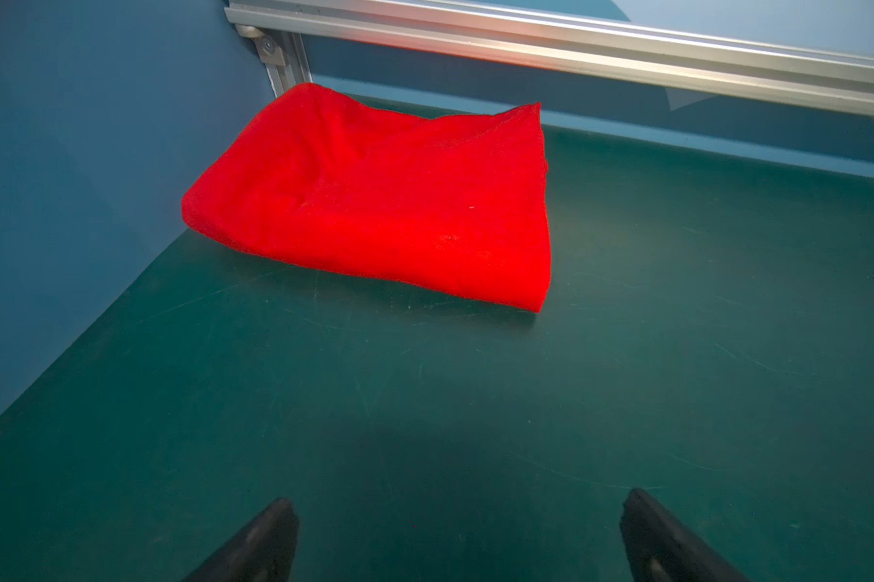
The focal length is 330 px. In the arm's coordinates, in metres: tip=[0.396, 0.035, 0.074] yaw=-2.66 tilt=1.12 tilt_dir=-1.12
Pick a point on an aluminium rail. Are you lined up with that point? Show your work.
Aluminium rail: pixel (602, 53)
Where the gripper would land, going straight down: (447, 517)
Error right in the picture ≈ 0.123 m
Error up in the picture ≈ 0.302 m
Picture right, in the arm's axes = (cos(yaw), sin(yaw)) = (cos(-2.66), sin(-2.66)) = (-0.886, -0.463)
Picture up, in the arm's axes = (-sin(yaw), cos(yaw)) = (0.463, -0.886)
Move = error right · picture right + error up · picture up = 0.123 · (-0.886, -0.463) + 0.302 · (0.463, -0.886) = (0.031, -0.325) m
Target = tip + move = (0.396, 0.035) + (0.031, -0.325) = (0.427, -0.290) m
Length of the move = √(0.031² + (-0.325)²) = 0.326 m
Lined up (within 0.02 m)? 0.326 ≥ 0.02, so no
